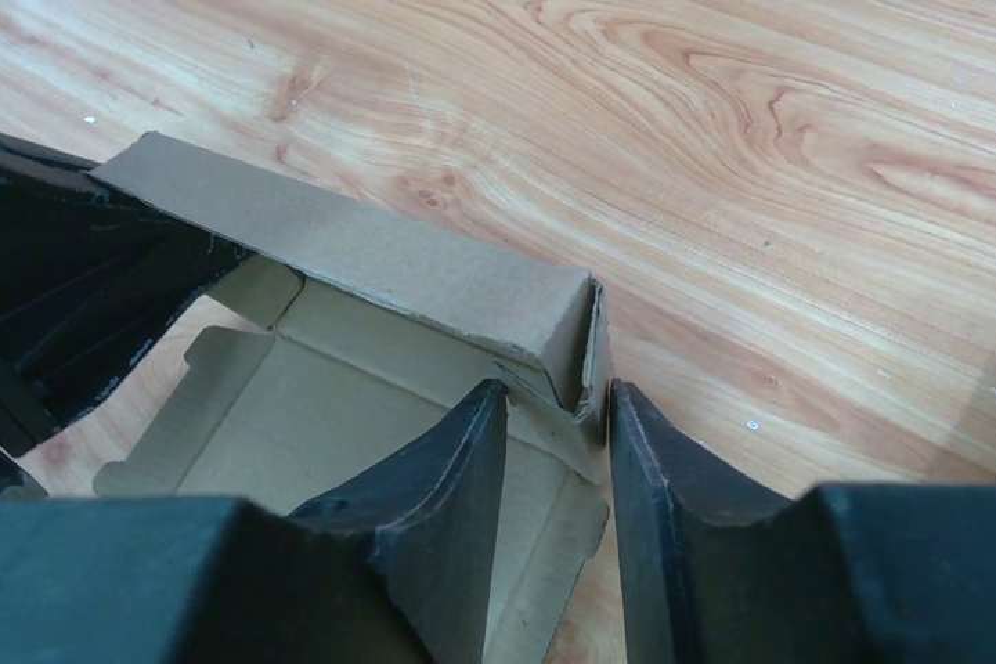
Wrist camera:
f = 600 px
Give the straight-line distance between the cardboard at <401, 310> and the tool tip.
4.5 centimetres

